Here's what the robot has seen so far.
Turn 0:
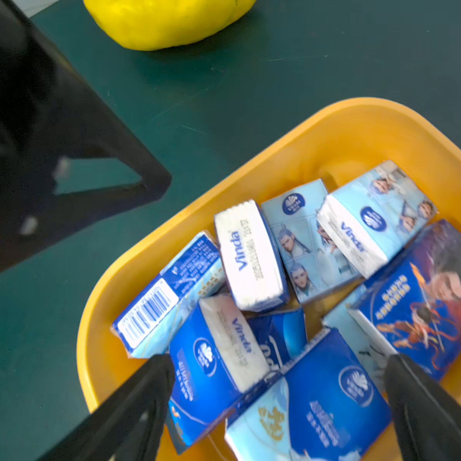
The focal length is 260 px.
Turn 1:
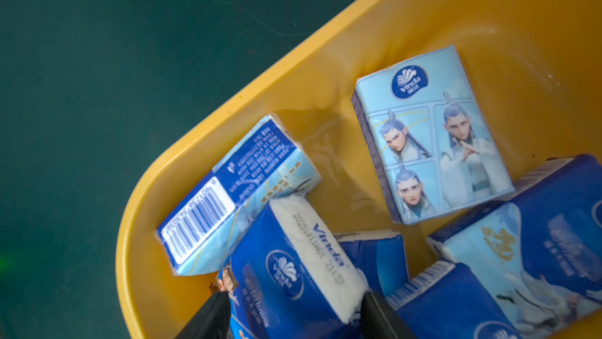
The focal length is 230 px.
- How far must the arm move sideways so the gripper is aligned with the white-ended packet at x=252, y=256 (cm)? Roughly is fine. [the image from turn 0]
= left by 1
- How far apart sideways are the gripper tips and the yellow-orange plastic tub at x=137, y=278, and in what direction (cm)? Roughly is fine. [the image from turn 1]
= left by 6
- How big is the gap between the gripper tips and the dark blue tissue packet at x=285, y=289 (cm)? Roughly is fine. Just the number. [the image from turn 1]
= 1
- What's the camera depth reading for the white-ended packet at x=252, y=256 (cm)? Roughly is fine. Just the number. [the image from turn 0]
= 15
